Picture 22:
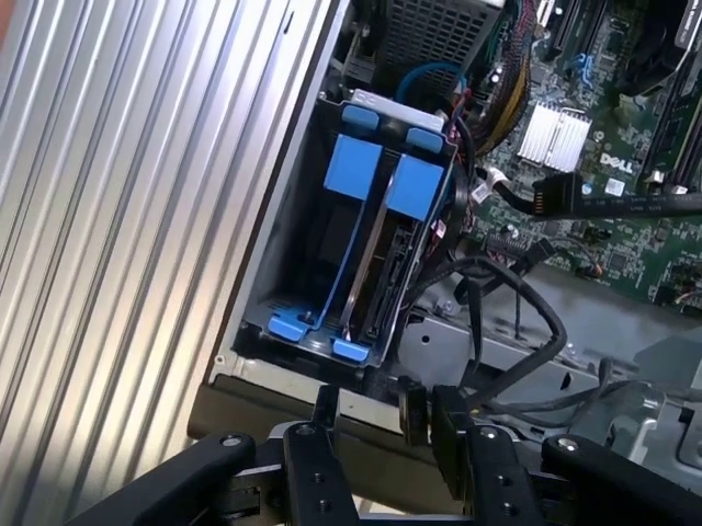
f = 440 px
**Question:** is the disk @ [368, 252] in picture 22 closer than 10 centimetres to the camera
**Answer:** no

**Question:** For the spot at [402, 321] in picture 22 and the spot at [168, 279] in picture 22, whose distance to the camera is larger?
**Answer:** the spot at [168, 279] in picture 22

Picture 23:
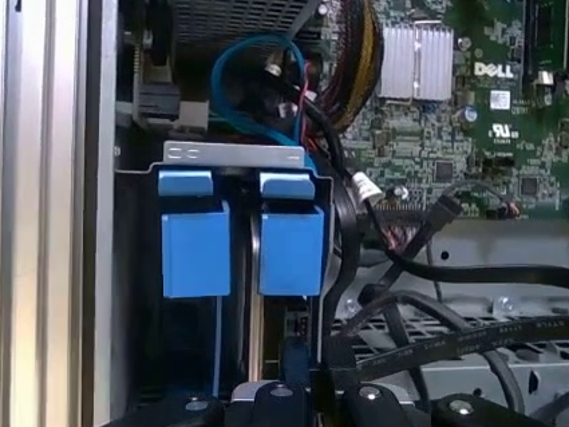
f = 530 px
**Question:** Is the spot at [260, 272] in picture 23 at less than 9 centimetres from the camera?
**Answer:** no

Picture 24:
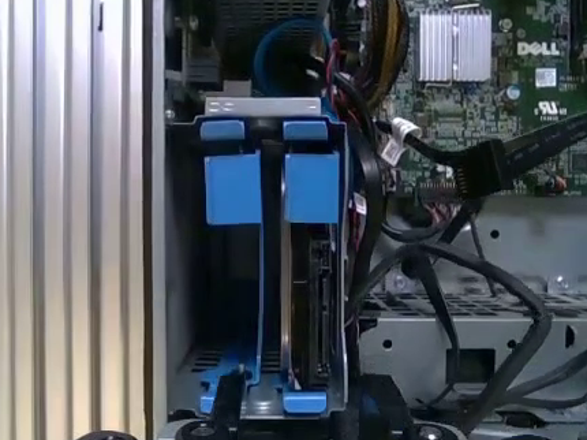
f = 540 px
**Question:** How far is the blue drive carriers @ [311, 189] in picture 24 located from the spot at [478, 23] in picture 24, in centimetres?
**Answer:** 20.1 centimetres

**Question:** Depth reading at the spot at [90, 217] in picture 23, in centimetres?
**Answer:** 14.7 centimetres

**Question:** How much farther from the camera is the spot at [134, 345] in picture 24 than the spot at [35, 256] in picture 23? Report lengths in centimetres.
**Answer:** 5.5 centimetres

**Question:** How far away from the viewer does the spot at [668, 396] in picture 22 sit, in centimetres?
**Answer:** 22.2 centimetres

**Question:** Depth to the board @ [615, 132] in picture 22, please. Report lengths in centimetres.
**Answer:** 32.9 centimetres

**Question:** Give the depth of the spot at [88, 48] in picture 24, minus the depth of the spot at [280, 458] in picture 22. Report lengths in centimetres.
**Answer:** 24.6 centimetres

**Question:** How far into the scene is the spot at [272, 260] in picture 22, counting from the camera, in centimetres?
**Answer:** 23.6 centimetres

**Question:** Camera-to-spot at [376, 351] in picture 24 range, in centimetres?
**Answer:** 26.5 centimetres

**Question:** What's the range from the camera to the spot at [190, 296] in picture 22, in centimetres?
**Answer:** 35.8 centimetres

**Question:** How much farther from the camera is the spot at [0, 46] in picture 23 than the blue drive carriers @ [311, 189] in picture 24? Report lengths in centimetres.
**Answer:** 8.6 centimetres

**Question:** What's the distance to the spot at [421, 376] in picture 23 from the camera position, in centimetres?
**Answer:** 23.7 centimetres

